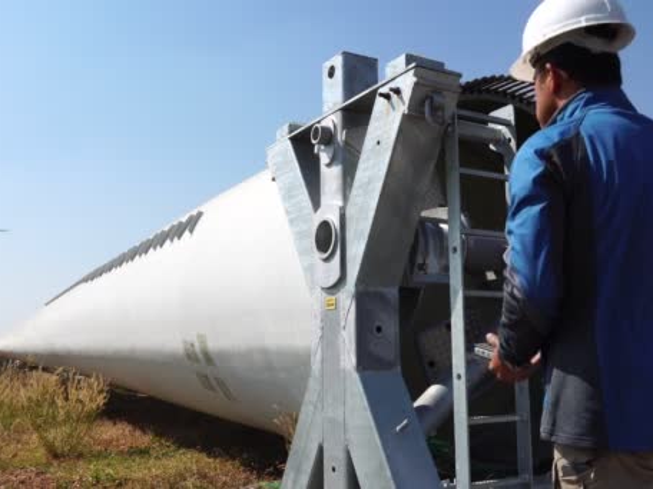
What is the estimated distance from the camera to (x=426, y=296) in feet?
13.4

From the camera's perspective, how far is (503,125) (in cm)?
326

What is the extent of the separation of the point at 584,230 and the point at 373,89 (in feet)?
4.37

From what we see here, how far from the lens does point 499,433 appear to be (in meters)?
3.84

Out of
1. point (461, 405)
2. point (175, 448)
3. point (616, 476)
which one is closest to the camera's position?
point (616, 476)

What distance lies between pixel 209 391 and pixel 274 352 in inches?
65.9

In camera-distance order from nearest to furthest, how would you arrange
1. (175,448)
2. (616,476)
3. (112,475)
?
(616,476) → (112,475) → (175,448)

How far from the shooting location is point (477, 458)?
12.4 feet

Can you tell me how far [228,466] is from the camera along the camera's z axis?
6333mm

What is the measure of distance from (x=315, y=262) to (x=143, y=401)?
897cm

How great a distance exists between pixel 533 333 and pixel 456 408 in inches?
36.7

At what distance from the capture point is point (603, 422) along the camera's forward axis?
66.5 inches

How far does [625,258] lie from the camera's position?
176 cm

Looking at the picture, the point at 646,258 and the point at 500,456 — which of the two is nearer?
the point at 646,258

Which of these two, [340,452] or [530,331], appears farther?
[340,452]

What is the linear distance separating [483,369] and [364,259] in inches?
29.9

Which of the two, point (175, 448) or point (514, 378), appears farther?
point (175, 448)

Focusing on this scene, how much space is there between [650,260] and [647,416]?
14.7 inches

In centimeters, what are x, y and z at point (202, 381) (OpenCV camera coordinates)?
(-99, 109, 581)

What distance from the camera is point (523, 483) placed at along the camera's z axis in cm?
297

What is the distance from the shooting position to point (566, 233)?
1792mm

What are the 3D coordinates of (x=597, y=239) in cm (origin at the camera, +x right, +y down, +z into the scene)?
(66, -1, 177)

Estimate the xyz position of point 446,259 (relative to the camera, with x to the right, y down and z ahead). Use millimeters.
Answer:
(508, 64, 3091)
